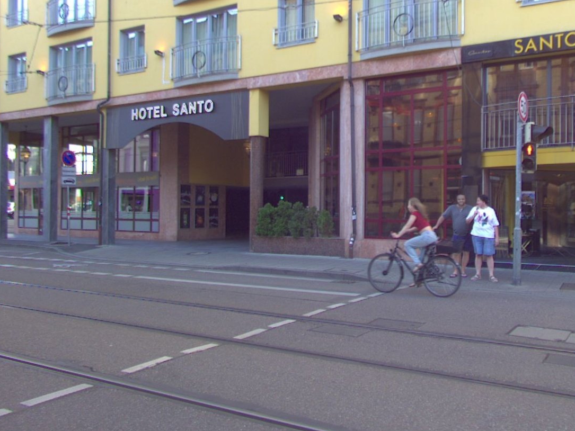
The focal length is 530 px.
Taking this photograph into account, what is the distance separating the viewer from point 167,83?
1830 cm

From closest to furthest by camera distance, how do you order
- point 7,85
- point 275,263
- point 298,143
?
point 275,263, point 7,85, point 298,143

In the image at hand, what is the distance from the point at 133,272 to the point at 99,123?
13009 mm

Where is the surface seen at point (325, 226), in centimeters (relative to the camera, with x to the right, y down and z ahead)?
(109, 31, 1496)

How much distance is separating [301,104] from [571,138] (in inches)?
390

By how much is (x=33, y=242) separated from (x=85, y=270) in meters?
10.7

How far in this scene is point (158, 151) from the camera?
23.1 meters

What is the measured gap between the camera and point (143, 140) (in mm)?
23593

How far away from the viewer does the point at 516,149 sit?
11.7 metres

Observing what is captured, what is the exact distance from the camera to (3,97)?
2393 centimetres

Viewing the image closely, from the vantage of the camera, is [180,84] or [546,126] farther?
[180,84]

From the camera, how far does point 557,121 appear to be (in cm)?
1146

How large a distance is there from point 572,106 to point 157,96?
1319cm

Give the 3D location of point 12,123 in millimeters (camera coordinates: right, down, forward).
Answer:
(-11757, -3890, 24448)

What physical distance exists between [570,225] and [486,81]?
1042 centimetres

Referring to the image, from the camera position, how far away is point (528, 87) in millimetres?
11972

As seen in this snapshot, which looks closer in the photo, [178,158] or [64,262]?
[64,262]

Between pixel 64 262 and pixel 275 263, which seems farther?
pixel 64 262

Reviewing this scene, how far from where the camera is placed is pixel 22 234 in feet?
93.6

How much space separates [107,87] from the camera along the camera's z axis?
20.1 meters

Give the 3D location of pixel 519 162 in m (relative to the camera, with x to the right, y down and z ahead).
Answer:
(5.28, -1.17, 11.47)

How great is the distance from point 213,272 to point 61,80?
40.8ft

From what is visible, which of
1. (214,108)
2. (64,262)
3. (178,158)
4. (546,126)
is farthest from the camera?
(178,158)
